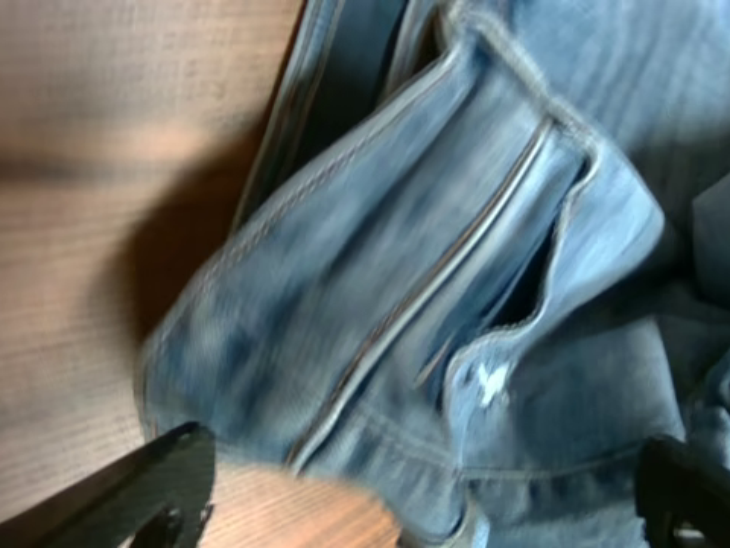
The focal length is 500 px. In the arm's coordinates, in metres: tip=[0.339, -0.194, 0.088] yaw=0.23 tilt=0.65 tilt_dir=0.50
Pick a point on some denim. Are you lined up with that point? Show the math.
Denim: pixel (577, 264)
Spot straight below the gripper: (338, 374)
Error right in the picture ~ 0.085 m
Error up in the picture ~ 0.016 m
Picture right, in the arm's axes = (cos(yaw), sin(yaw)) = (cos(0.23), sin(0.23)) = (0.974, 0.228)
Picture up, in the arm's axes = (-sin(yaw), cos(yaw)) = (-0.228, 0.974)
Move = error right * picture right + error up * picture up = 0.085 * (0.974, 0.228) + 0.016 * (-0.228, 0.974) = (0.079, 0.035) m
Target = tip + move = (0.339, -0.194) + (0.079, 0.035) = (0.418, -0.159) m
Length of the move = sqrt(0.079**2 + 0.035**2) = 0.086 m
Lined up (within 0.02 m)? 0.086 >= 0.02, so no
